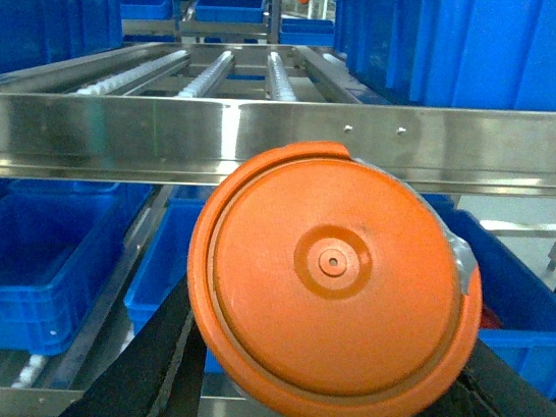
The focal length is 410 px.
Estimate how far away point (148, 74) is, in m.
0.858
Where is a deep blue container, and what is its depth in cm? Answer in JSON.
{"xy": [457, 27], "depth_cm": 40.3}
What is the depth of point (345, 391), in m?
0.062
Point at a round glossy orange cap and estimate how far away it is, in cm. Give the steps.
Position in the image: (330, 305)
Endpoints: (221, 184), (435, 397)
Size in the image = √((435 - 221)² + (397 - 184)²) = 302 px
Actual size ≈ 4.7 cm
Distance = focal length × actual size / size in the image = 410 × 4.7 / 302 = 6.4 cm
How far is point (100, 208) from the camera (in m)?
1.135
